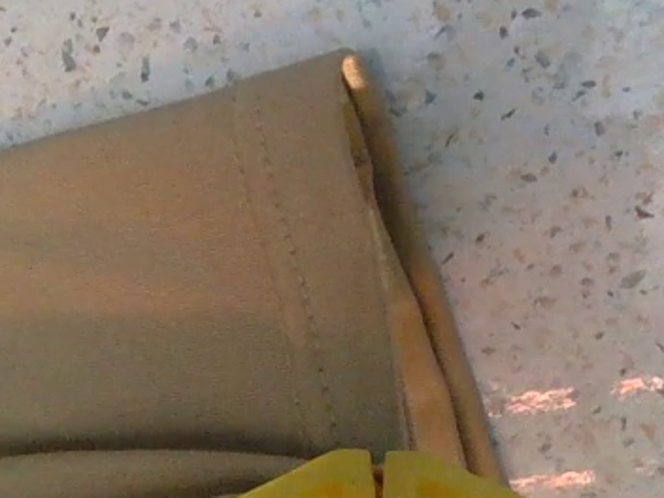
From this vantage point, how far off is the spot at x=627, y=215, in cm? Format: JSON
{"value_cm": 13.0}
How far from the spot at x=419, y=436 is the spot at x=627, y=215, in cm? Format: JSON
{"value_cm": 5.8}
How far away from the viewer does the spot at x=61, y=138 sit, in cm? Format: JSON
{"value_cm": 14.6}
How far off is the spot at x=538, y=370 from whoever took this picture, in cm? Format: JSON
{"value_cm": 14.2}
